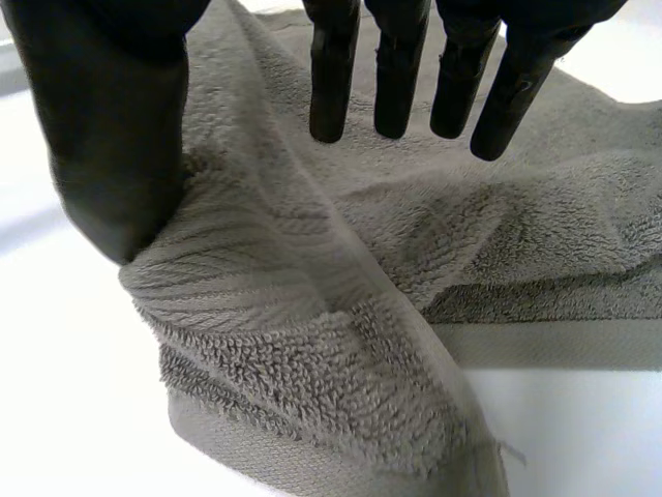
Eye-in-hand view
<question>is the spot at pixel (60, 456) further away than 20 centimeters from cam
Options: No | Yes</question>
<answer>Yes</answer>
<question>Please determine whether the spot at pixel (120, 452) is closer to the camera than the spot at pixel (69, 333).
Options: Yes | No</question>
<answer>Yes</answer>
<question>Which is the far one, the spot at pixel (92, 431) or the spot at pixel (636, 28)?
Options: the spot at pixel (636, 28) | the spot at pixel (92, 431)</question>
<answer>the spot at pixel (636, 28)</answer>
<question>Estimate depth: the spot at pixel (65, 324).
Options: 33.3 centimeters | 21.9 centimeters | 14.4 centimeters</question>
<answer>33.3 centimeters</answer>
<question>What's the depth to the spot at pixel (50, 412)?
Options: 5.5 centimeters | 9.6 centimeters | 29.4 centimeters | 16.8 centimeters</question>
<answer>29.4 centimeters</answer>
